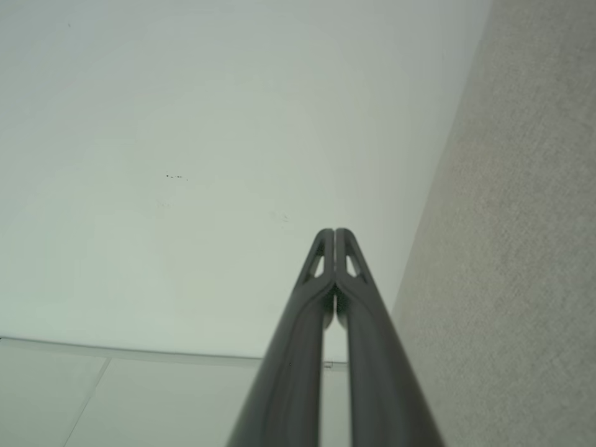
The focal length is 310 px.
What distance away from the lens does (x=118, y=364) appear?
0.95 meters

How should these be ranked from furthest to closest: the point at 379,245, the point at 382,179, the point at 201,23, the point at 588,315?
the point at 379,245 > the point at 382,179 > the point at 201,23 > the point at 588,315

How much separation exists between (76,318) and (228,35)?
3.505 ft

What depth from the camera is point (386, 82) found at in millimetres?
537

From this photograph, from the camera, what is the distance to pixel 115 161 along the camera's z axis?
71.3 centimetres

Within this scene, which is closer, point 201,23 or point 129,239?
point 201,23

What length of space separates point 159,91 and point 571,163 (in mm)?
660

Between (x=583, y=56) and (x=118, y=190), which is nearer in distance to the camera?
(x=583, y=56)

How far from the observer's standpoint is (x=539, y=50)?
192 mm

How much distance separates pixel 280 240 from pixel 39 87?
0.59 m

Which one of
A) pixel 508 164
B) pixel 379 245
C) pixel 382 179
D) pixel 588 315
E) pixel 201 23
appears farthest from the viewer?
pixel 379 245

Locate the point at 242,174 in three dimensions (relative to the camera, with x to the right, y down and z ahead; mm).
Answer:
(-123, -111, 695)

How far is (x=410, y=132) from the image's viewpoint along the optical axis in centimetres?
58.5

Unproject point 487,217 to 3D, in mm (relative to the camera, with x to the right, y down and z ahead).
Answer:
(163, -5, 243)

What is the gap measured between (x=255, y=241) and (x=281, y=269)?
118 millimetres

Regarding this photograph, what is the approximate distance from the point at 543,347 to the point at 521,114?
165 millimetres

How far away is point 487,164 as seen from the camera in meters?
0.25

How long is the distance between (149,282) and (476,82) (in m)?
0.96

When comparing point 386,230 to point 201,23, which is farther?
point 386,230

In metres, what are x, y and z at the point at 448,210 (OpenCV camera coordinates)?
(0.172, -0.015, 0.330)

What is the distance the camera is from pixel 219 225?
792mm

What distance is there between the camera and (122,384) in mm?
898

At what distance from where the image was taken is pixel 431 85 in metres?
0.53
